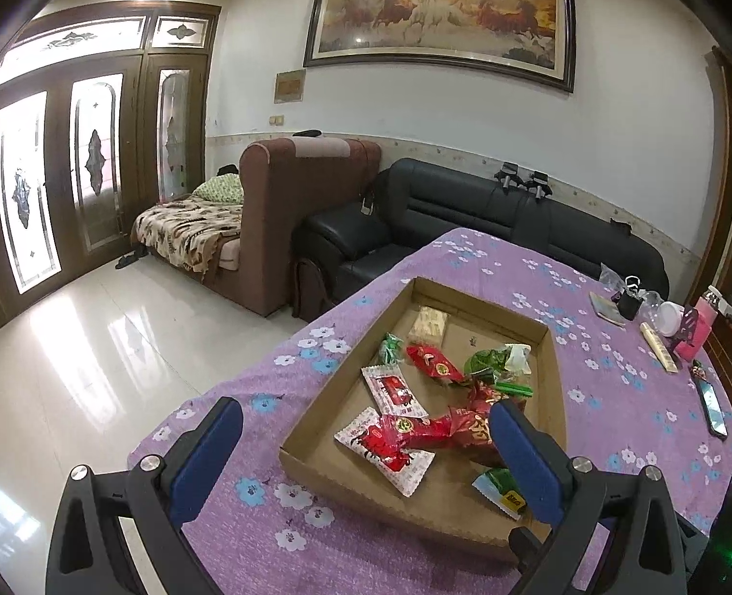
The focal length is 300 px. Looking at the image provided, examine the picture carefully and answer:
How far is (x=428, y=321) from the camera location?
0.348 m

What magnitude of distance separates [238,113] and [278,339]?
90.42 inches

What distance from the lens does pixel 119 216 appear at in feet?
6.490

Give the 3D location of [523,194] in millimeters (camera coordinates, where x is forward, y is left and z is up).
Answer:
(1380, -848, 570)

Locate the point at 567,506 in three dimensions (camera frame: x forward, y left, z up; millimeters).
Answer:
(47, -51, -52)

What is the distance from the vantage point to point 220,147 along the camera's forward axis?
2514 millimetres

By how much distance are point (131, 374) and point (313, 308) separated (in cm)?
103.1

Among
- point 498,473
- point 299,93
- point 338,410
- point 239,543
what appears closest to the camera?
point 239,543

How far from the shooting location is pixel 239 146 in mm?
2404

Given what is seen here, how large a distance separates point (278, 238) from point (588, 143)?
5.960 ft

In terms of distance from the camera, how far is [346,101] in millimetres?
1799

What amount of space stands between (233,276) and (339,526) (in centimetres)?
153.9

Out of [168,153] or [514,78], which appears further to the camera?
[168,153]

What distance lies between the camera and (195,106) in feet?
7.287

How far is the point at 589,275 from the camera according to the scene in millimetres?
1208

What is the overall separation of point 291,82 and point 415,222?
164.0 centimetres

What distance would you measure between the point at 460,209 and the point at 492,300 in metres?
1.207

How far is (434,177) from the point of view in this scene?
1550mm

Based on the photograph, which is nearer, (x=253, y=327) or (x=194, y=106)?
(x=253, y=327)

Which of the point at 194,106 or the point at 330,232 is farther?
the point at 194,106

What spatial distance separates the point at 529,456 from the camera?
0.071 m

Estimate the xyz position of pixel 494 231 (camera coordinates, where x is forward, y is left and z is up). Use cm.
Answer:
(143.8, -67.4, 35.4)

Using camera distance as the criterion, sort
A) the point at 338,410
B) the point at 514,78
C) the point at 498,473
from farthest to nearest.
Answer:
1. the point at 514,78
2. the point at 338,410
3. the point at 498,473
